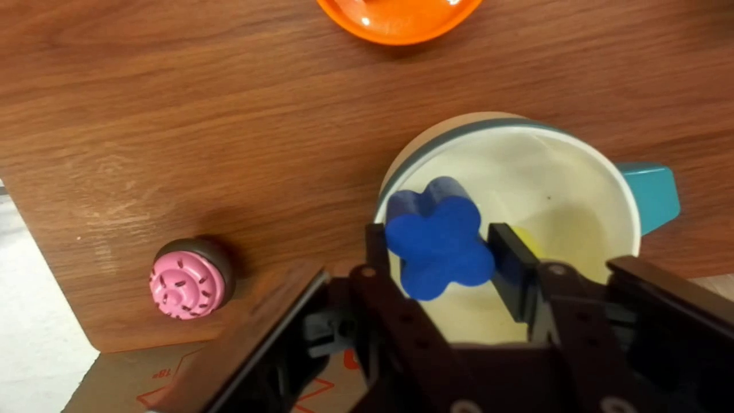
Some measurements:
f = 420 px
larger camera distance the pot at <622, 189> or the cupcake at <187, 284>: The cupcake
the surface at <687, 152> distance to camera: 233 millimeters
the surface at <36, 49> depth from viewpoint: 236 millimeters
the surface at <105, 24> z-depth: 228 millimeters
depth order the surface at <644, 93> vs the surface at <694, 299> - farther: The surface at <644, 93>
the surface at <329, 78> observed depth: 232 millimeters
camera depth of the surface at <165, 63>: 234 millimeters
